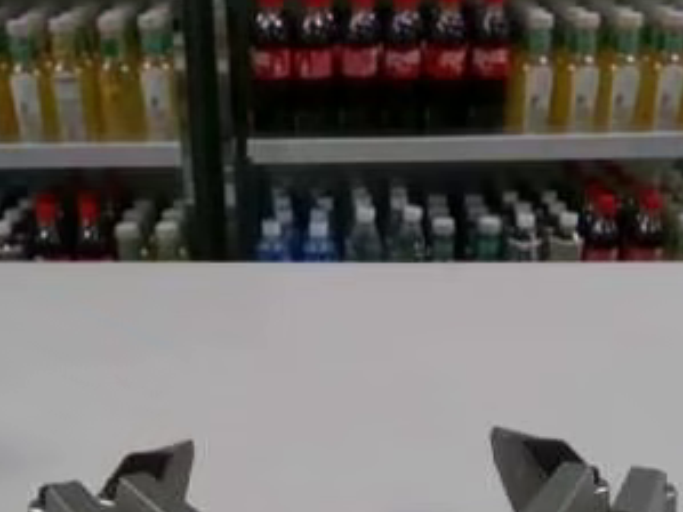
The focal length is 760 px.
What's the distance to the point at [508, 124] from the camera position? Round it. 1.3 meters.
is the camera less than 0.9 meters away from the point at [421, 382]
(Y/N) Y
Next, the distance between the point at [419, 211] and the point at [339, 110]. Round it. Around 0.2 meters, point to point.
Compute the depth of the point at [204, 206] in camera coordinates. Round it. Its depth is about 1.2 meters.
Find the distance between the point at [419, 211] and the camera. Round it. 1.3 meters or so.
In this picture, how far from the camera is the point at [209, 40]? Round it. 1.1 meters, roughly.
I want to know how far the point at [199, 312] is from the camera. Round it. About 0.5 meters from the camera.
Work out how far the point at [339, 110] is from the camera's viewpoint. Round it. The depth is 1.3 meters.
